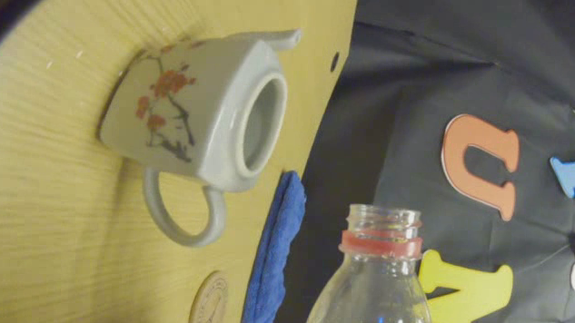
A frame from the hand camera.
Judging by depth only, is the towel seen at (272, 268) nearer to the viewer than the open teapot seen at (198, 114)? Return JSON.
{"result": false}
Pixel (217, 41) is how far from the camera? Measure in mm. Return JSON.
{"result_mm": 97}
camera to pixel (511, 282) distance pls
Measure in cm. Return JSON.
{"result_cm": 57.5}
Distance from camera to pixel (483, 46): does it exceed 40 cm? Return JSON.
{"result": true}
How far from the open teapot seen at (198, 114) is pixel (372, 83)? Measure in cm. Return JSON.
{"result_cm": 86.9}
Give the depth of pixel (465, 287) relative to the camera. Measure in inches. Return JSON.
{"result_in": 22.6}
